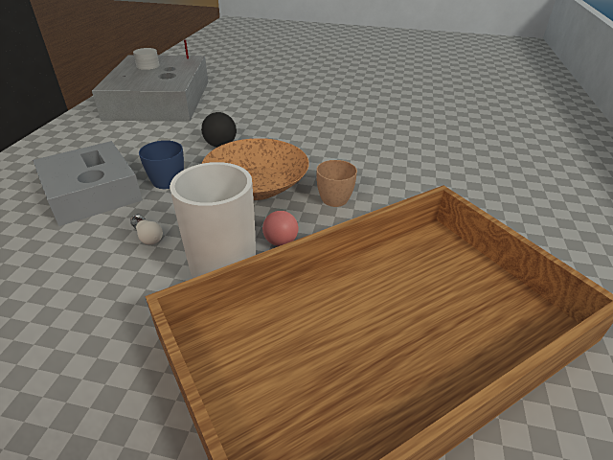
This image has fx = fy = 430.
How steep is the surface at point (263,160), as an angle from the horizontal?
Roughly 41 deg.
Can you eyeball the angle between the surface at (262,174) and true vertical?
Roughly 90 deg.
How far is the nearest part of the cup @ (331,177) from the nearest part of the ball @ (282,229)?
Roughly 7.1 cm.
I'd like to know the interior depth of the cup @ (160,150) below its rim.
Roughly 4.3 cm.
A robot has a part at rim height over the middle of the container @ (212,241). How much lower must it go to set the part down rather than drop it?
Roughly 12.1 cm.
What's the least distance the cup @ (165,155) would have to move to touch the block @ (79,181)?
Roughly 1.7 cm.
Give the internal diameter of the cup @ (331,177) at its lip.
Roughly 5.2 cm.
